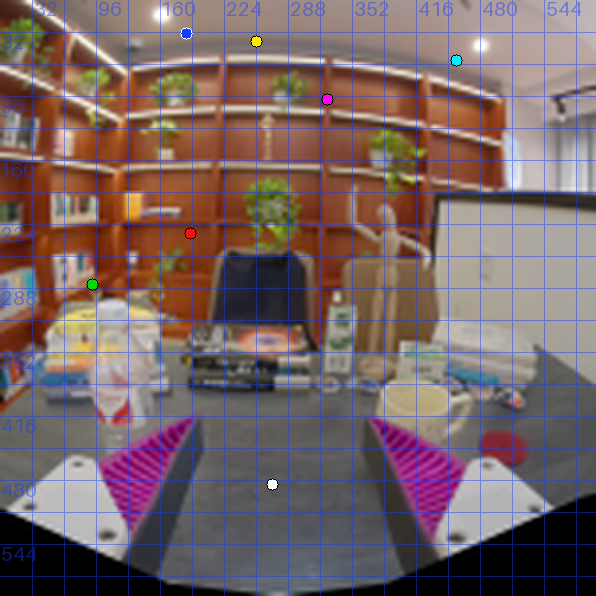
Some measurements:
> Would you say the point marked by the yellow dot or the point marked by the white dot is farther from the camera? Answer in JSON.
{"result": "point marked by the yellow dot"}
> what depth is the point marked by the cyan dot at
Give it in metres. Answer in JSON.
{"result_m": 2.0}
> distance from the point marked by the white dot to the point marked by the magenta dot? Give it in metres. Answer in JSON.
{"result_m": 2.5}
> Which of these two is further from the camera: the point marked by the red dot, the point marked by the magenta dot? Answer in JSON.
{"result": "point marked by the red dot"}
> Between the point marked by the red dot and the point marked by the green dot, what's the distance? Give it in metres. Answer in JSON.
{"result_m": 0.9}
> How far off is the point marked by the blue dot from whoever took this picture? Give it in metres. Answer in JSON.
{"result_m": 1.9}
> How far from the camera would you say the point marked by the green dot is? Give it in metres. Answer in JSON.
{"result_m": 2.2}
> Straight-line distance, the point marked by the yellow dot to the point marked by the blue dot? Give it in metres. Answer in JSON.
{"result_m": 0.6}
